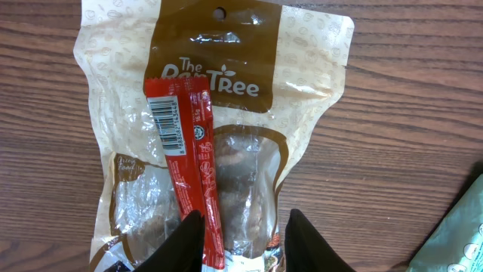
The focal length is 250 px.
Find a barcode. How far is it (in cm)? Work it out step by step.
Location: (163, 105)
Edge pixels: (162, 97), (171, 155)
Size in pixels = sqrt((171 - 162)**2 + (155 - 97)**2) = 59 px
Actual size ~ 3.2 cm
Depth = focal length * actual size / size in pixels = 250 * 3.2 / 59 = 13.6 cm
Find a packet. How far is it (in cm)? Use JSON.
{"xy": [269, 53], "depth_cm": 14.1}
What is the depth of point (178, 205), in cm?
15.5
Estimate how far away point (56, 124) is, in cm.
16.5
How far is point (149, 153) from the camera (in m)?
0.148
